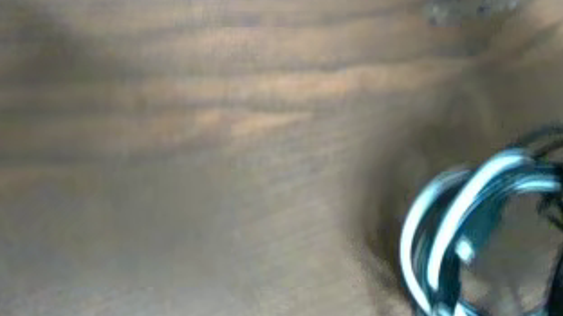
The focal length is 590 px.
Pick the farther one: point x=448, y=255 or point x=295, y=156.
point x=295, y=156
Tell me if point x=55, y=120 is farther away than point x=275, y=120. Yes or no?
no
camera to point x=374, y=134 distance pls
approximately 298 mm
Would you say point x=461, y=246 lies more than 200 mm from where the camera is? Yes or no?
yes
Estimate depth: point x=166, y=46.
approximately 268 mm
